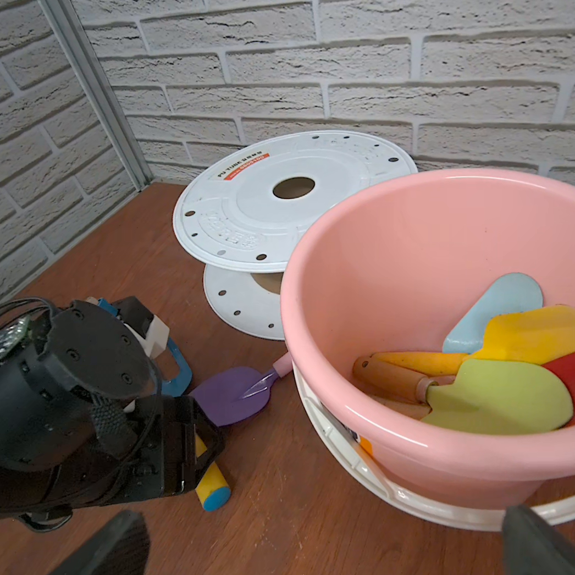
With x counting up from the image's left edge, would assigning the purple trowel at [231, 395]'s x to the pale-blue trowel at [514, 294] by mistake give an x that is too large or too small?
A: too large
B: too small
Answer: B
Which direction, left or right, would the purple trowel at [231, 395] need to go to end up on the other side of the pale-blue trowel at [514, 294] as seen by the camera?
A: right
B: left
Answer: A
